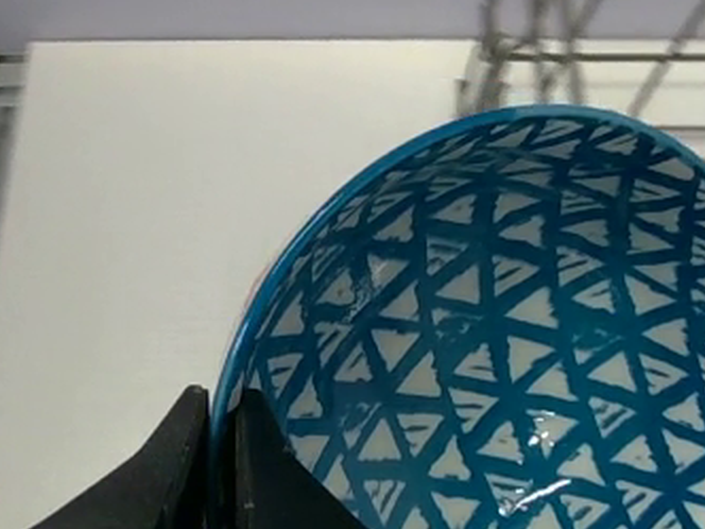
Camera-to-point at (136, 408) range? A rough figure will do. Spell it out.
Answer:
Fifty-two centimetres
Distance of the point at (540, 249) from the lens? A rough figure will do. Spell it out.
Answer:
Nineteen centimetres
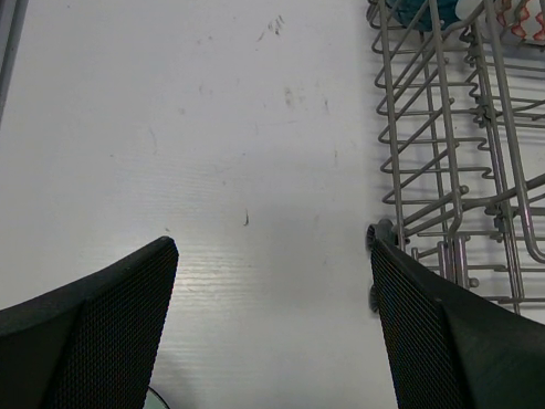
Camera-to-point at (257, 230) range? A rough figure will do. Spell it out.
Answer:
Thirty-nine centimetres
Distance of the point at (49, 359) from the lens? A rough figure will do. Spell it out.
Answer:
Seven centimetres
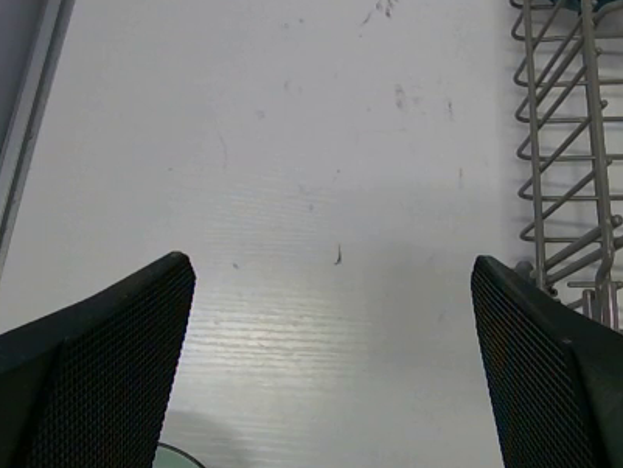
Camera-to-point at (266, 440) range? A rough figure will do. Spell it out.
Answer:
Thirty-nine centimetres
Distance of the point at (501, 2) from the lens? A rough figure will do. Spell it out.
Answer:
Forty-eight centimetres
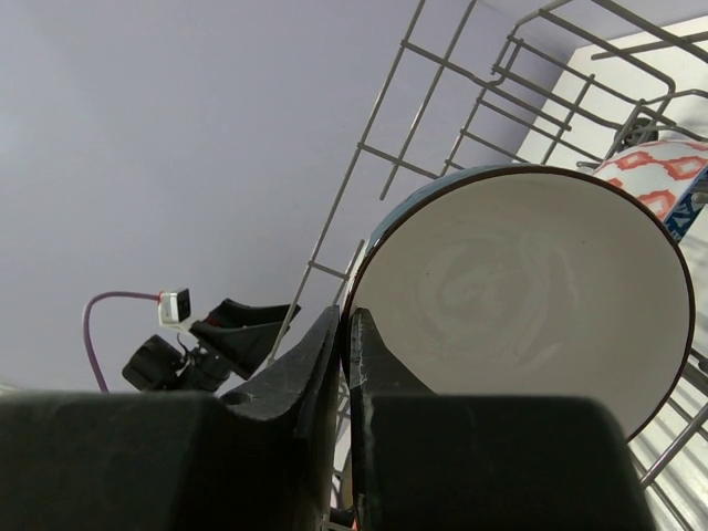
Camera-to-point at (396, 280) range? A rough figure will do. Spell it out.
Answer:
Seventeen centimetres
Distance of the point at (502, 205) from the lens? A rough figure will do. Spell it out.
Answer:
Sixteen centimetres
